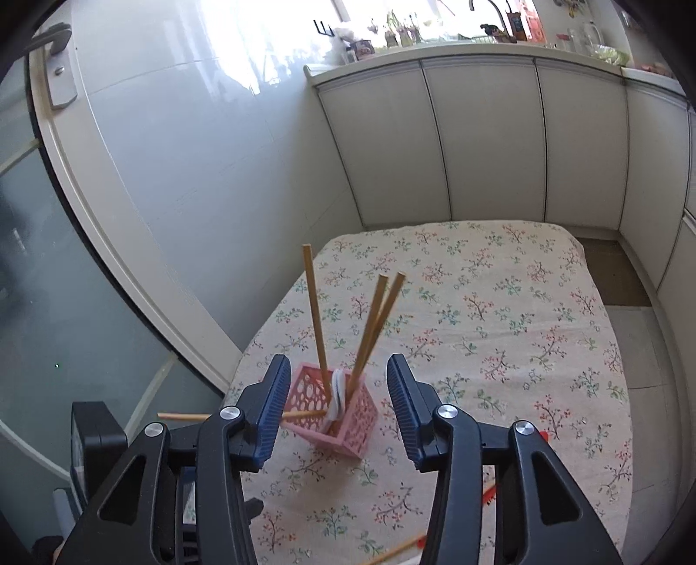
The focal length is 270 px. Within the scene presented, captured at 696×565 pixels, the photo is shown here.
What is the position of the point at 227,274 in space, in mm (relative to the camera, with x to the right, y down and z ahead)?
(-254, -44, 565)

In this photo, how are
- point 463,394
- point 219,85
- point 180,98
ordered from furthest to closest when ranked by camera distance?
point 219,85, point 180,98, point 463,394

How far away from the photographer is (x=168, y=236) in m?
0.425

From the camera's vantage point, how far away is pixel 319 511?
0.238 meters

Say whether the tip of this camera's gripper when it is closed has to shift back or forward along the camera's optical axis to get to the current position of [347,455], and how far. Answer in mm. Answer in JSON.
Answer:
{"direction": "forward", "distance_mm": 158}

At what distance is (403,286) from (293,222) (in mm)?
433

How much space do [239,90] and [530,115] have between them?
35.80 inches

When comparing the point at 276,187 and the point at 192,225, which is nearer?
the point at 192,225

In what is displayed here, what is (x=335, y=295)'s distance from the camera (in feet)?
1.698

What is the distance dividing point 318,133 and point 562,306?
0.911 meters

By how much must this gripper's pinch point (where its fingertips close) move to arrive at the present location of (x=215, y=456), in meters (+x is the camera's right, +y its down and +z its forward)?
(-0.034, 0.007, -0.074)

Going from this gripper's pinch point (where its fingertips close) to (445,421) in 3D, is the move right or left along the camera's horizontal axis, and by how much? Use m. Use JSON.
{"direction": "right", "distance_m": 0.030}

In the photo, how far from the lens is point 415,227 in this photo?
606mm

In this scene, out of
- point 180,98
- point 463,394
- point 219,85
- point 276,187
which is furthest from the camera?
point 276,187

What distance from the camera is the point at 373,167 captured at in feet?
3.198

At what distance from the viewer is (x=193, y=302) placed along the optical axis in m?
0.359

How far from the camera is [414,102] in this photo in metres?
0.722

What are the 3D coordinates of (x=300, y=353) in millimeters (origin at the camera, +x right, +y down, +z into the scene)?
(-65, 100, 433)

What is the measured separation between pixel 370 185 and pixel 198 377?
957 mm

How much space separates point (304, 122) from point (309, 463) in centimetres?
93.8

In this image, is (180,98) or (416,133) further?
(416,133)

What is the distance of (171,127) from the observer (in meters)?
0.379

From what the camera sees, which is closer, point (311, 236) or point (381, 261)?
point (381, 261)

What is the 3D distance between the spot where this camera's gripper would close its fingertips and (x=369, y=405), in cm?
18.5

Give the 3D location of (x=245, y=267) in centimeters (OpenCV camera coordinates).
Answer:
(-22.8, -6.4, 61.2)

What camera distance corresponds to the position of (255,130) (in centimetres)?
58.6
